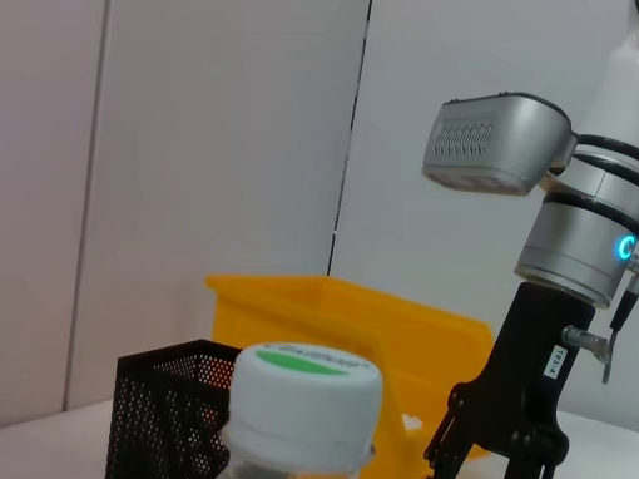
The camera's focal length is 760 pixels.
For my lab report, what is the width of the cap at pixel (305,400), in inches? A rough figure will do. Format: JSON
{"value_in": 1}
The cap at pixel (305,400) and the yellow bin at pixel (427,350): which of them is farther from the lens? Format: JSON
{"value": "yellow bin"}
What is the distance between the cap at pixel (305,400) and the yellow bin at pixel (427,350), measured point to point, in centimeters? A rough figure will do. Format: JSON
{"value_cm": 51}
